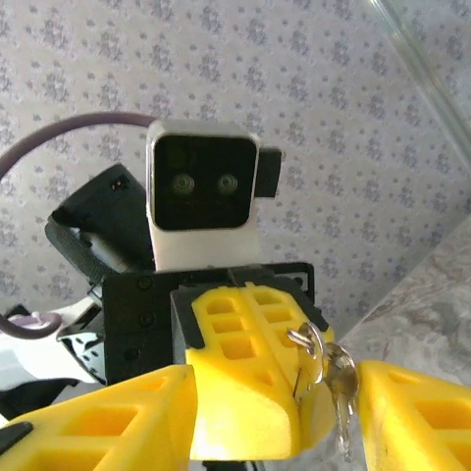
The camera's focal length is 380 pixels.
Looking at the gripper, is the key seen at (347,377) off to its left or its right?
Answer:
right
